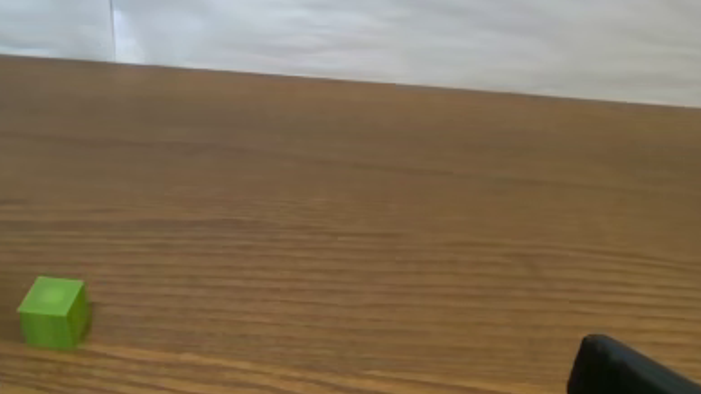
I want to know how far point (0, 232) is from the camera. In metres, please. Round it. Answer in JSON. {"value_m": 0.37}
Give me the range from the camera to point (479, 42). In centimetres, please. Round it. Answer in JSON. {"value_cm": 62}
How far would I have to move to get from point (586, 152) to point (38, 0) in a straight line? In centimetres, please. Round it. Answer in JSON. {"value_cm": 56}
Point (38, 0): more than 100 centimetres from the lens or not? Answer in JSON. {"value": false}
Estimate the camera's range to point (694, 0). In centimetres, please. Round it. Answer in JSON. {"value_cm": 60}
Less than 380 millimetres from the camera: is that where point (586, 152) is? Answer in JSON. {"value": false}
